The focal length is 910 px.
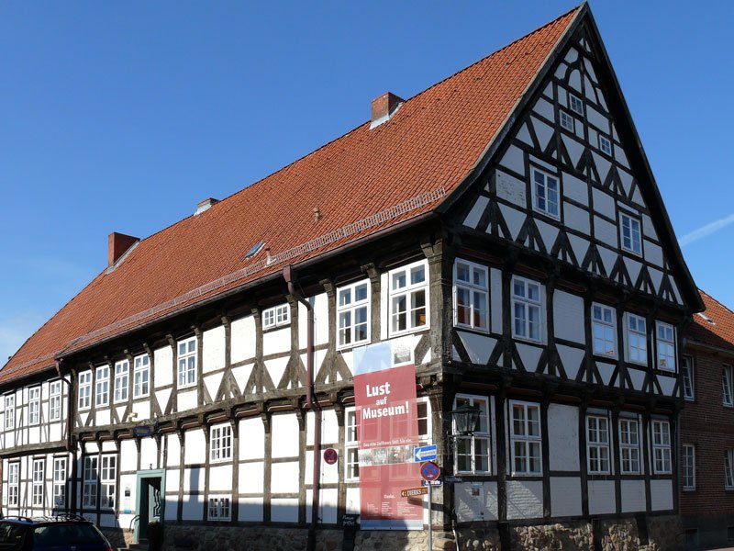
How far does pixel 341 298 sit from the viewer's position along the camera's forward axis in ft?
63.7

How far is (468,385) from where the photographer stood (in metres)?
17.4

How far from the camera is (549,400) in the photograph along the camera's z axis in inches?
759

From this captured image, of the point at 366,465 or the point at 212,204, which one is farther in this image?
the point at 212,204

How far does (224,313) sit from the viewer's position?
22.9 meters

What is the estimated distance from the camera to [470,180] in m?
17.6

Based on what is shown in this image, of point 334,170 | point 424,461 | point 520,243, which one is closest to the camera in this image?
point 424,461

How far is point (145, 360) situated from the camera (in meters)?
26.5

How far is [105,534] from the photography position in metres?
27.3

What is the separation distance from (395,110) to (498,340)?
9381mm

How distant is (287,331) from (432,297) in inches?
190

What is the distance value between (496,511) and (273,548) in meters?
5.45

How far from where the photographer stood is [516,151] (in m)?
19.6

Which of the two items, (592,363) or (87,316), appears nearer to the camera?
(592,363)

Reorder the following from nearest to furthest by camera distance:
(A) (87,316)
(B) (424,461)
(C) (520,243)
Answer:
(B) (424,461), (C) (520,243), (A) (87,316)

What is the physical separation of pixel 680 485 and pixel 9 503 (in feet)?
79.8

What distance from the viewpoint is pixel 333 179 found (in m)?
24.1

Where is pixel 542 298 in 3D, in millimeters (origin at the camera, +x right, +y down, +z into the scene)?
(3827, 510, 19781)

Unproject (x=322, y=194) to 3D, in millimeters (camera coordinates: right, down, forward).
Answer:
(-1160, -2117, 23672)

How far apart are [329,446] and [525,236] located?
6.10m

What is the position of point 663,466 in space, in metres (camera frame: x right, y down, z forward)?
(7.58, 4.86, 23.19)

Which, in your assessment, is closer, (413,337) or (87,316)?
(413,337)

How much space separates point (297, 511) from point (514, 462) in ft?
16.3
